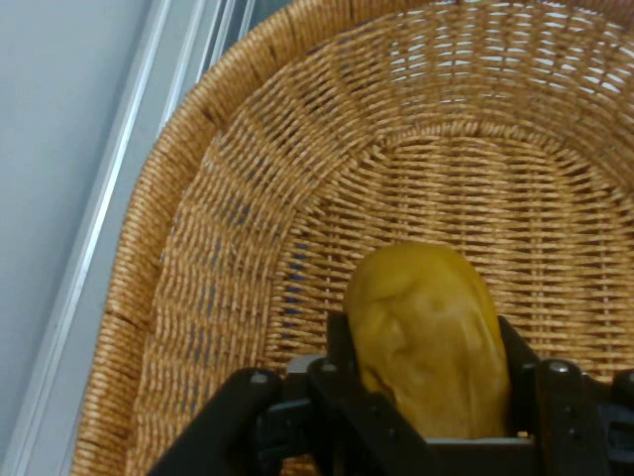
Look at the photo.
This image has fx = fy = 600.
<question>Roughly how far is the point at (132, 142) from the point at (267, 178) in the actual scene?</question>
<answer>Approximately 18.7 centimetres</answer>
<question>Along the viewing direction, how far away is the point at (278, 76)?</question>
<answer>Approximately 27.1 centimetres</answer>
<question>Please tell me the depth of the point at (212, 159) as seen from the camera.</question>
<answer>Approximately 26.9 centimetres</answer>
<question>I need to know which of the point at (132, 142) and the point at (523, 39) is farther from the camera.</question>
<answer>The point at (132, 142)</answer>
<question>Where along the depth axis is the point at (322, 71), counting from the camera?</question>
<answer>Approximately 27.8 centimetres</answer>
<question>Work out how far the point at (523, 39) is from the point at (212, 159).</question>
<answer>Approximately 15.0 centimetres</answer>
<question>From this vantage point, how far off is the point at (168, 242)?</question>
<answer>Approximately 25.5 centimetres</answer>
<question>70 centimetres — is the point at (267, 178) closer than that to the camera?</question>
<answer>Yes</answer>
